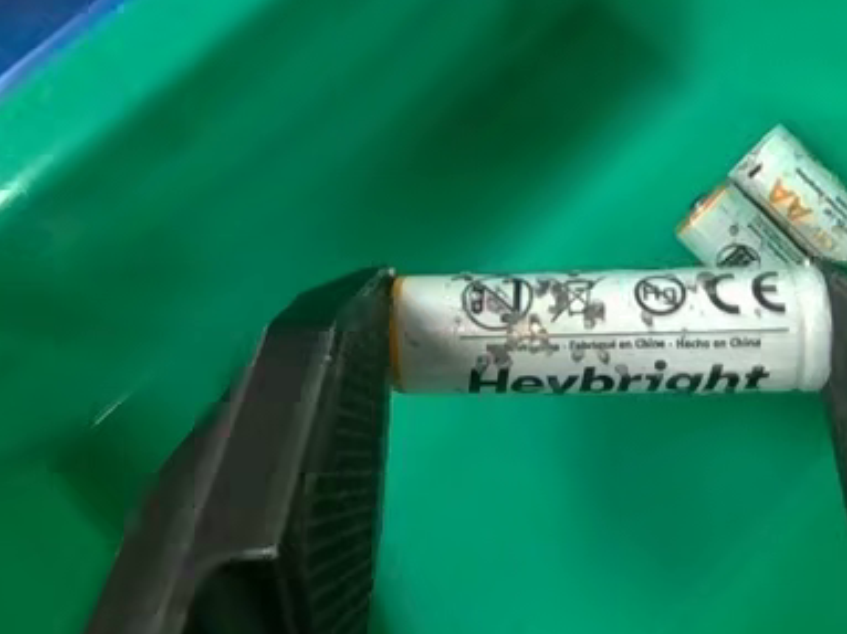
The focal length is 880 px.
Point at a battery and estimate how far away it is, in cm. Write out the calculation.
Position in the image: (609, 330)
Endpoints: (609, 272), (612, 391)
Size in the image = √((612 - 609)² + (391 - 272)²) = 119 px
Real size ≈ 1.4 cm
Depth = focal length · real size / size in the image = 880 · 1.4 / 119 = 10.4 cm
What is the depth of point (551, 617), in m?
0.147
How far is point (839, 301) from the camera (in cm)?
9.4
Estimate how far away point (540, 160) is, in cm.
16.9
